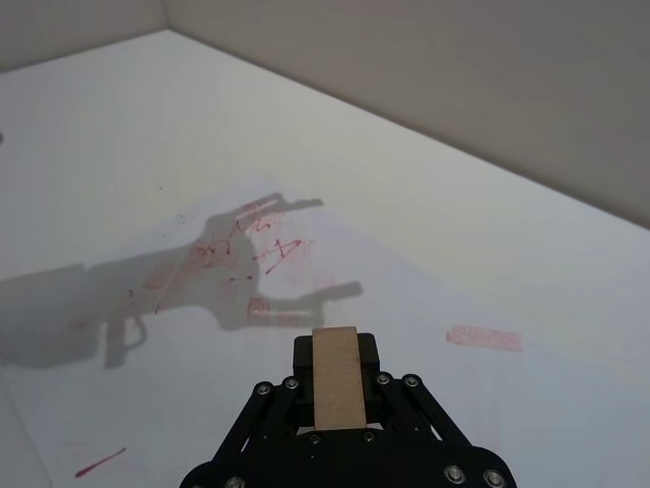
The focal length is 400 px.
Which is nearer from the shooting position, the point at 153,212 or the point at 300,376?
the point at 300,376

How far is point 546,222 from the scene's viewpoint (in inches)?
11.50

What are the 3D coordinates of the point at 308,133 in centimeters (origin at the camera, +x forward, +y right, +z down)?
(37.7, -1.8, -10.4)

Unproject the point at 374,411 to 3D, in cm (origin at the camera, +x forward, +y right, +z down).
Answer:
(14.0, 1.7, 5.9)

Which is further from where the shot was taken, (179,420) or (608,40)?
(608,40)

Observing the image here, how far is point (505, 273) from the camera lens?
262mm

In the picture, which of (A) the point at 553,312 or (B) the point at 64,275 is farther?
(B) the point at 64,275

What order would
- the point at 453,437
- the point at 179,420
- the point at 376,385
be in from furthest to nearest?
the point at 179,420 → the point at 376,385 → the point at 453,437

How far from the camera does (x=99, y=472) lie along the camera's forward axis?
0.680 ft

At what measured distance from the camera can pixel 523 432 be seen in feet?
0.671

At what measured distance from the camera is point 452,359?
22.9cm

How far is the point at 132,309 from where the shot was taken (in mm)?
265

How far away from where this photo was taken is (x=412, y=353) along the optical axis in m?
0.233

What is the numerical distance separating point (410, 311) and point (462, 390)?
54 millimetres

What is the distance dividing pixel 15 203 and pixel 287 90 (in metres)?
0.279

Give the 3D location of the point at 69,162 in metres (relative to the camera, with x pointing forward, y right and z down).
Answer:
(0.372, -0.242, -0.077)

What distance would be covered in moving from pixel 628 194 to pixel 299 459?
1.088 ft

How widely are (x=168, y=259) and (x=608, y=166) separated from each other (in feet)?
1.124

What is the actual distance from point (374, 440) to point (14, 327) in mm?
270

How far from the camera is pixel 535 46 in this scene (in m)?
0.299

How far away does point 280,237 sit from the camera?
29.1 centimetres

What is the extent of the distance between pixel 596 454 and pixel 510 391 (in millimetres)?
46

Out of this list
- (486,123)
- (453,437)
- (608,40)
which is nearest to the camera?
(453,437)
